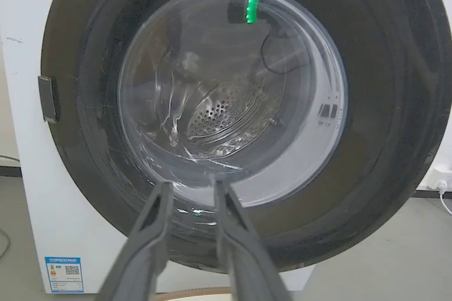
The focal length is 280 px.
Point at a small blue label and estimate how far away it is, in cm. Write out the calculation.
Pixel: (63, 266)
Edge pixels: (48, 274), (81, 274)
Size in pixels = 81 - 48 = 33 px
True size ~ 6.9 cm
Distance = focal length * true size / size in pixels = 280 * 6.9 / 33 = 58.5 cm
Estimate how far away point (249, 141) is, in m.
0.523
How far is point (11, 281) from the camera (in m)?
0.663
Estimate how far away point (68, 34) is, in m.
0.349
